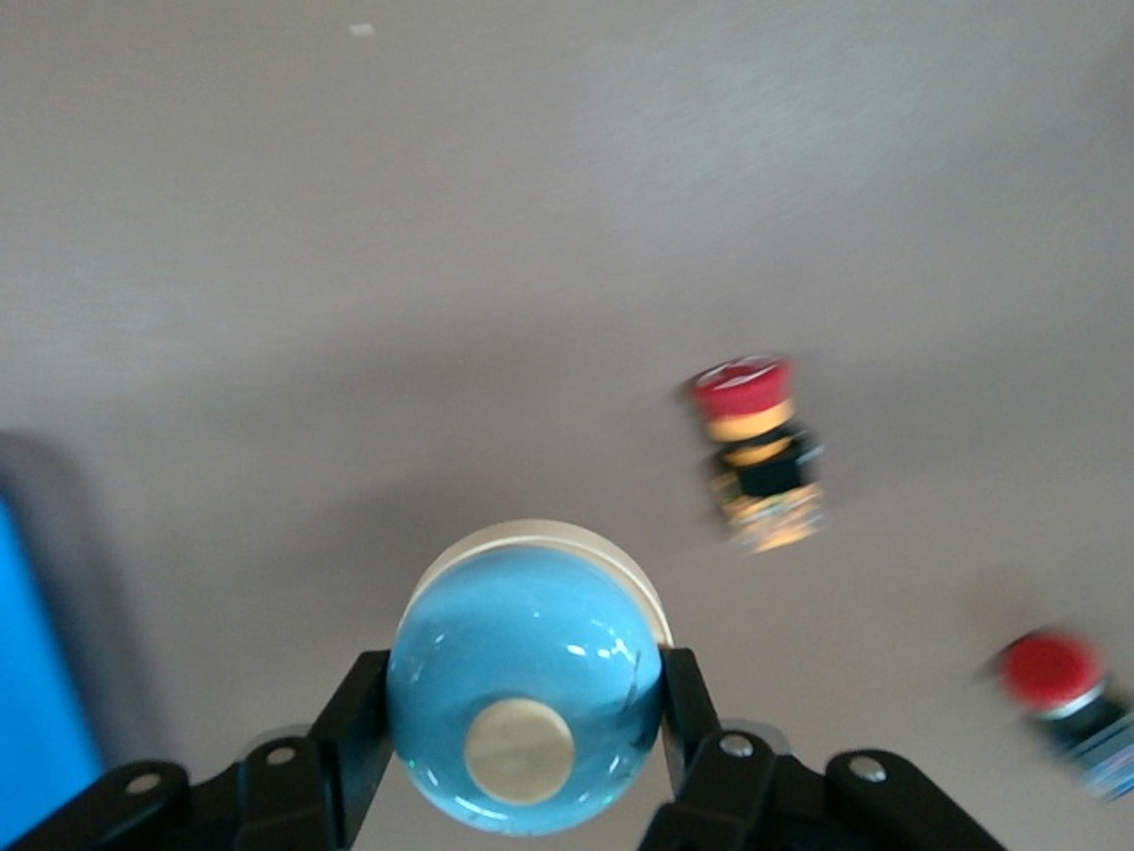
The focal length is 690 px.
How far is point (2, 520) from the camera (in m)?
0.291
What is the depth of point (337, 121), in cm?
27.4
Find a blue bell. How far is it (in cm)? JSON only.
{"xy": [521, 683], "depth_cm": 12.6}
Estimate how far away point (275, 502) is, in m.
0.313
